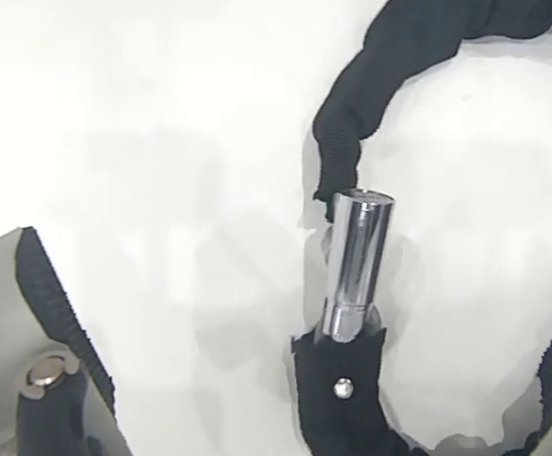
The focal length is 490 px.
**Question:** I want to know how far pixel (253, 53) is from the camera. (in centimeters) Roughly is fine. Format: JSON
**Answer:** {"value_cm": 20}

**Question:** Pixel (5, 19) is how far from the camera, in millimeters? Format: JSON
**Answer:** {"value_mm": 200}

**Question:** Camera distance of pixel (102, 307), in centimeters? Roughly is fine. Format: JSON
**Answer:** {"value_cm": 18}

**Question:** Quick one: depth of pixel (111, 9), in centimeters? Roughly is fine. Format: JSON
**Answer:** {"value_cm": 20}

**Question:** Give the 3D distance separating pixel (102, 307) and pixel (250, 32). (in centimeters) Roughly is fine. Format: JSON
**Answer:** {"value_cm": 12}

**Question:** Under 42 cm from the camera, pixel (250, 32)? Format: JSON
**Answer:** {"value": true}

